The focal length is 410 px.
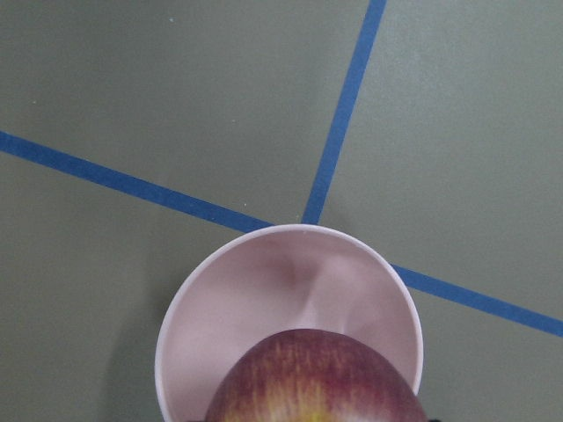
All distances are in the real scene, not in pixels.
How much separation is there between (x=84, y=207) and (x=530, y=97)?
0.931ft

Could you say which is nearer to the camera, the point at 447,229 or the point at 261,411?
the point at 261,411

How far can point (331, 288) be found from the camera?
22.8 centimetres

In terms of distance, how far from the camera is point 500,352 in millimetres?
263

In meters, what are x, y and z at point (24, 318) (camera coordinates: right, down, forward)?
(-0.139, 0.057, 0.220)

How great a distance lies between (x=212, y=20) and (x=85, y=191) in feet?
0.398

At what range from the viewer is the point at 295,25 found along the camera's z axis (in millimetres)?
244

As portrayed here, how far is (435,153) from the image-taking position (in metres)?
0.256

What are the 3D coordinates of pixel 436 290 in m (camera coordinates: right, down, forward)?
(0.097, 0.049, 0.256)

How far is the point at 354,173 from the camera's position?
0.249m

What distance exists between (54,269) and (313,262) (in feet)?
0.466

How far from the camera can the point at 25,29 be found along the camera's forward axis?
22.1cm

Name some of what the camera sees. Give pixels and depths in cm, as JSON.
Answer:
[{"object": "apple", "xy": [312, 379], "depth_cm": 13.6}]

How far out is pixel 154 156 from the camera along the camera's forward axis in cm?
23.1

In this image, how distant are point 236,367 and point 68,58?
189 millimetres

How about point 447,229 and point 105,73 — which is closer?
point 105,73

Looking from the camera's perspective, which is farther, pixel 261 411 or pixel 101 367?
pixel 101 367

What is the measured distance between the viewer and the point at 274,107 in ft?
0.793
